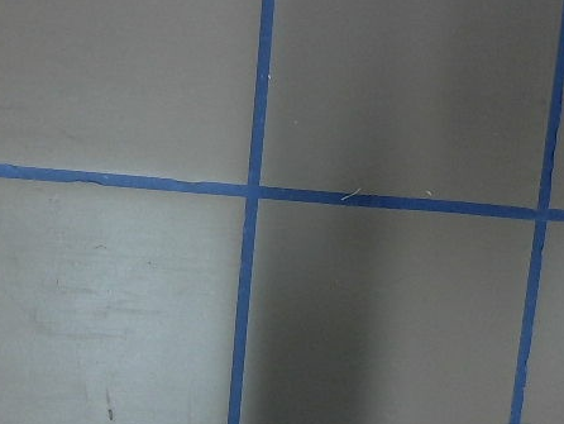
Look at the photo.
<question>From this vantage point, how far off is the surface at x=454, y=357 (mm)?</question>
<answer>about 494 mm</answer>
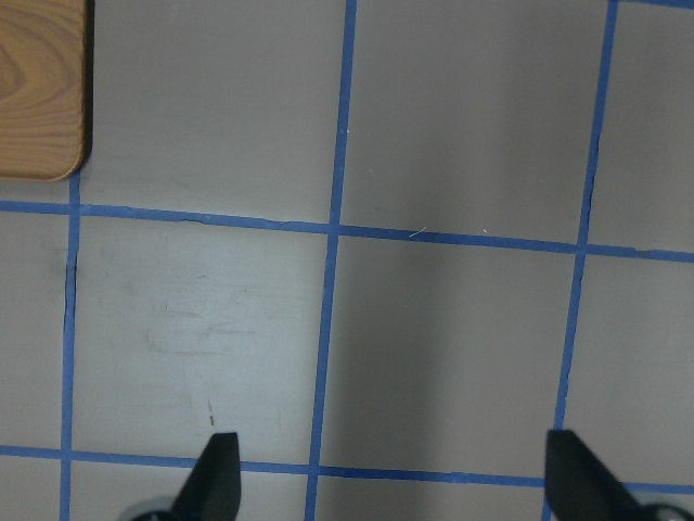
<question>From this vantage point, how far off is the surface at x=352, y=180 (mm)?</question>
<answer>about 473 mm</answer>
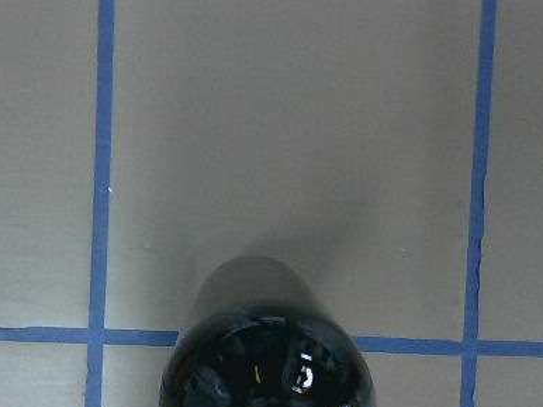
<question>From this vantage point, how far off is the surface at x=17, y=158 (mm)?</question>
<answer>about 401 mm</answer>
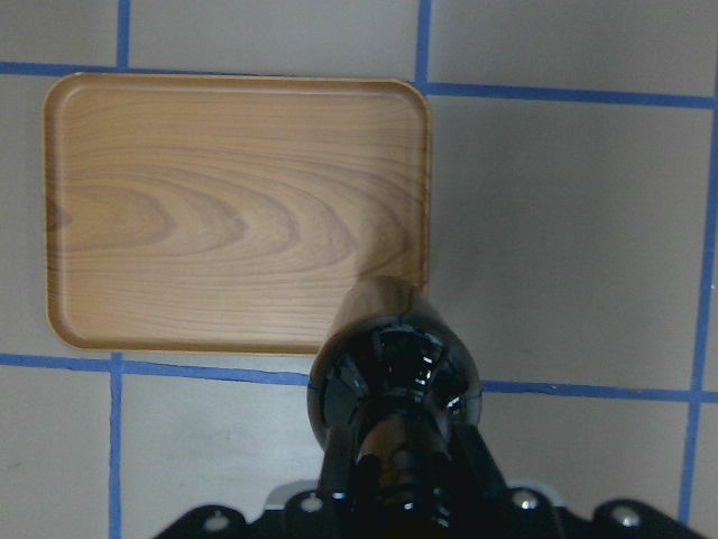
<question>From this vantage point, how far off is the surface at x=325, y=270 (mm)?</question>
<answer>about 429 mm</answer>
